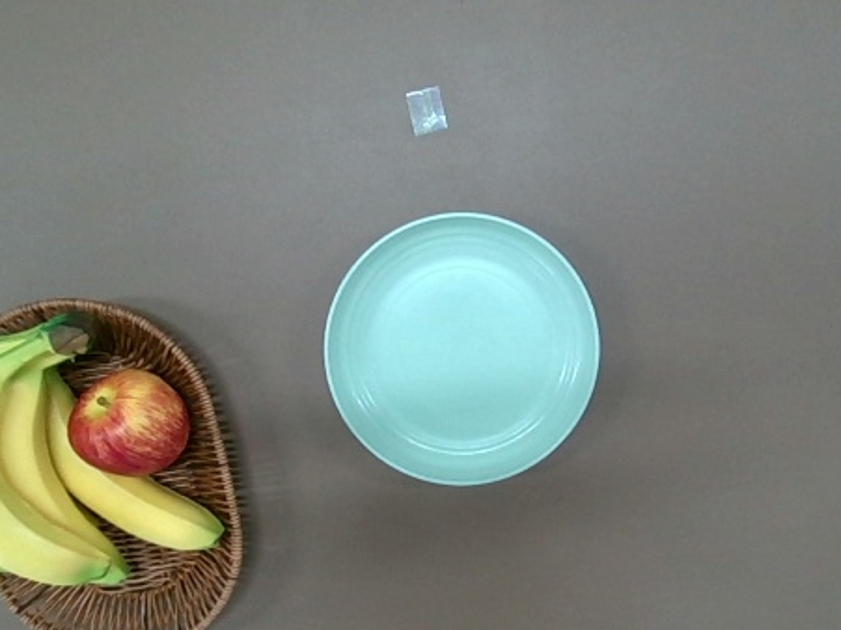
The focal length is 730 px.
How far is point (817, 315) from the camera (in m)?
0.533
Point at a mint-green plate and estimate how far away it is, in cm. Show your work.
Position in the image: (461, 349)
Edges: (325, 348), (599, 348)
Apparent span = 599 - 325 = 274 px
True span ≈ 19.6 cm
Depth = focal length · true span / apparent span = 730 · 19.6 / 274 = 52.2 cm
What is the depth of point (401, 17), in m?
0.497
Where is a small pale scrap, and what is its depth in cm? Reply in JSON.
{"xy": [427, 112], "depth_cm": 50.9}
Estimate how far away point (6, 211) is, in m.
0.523
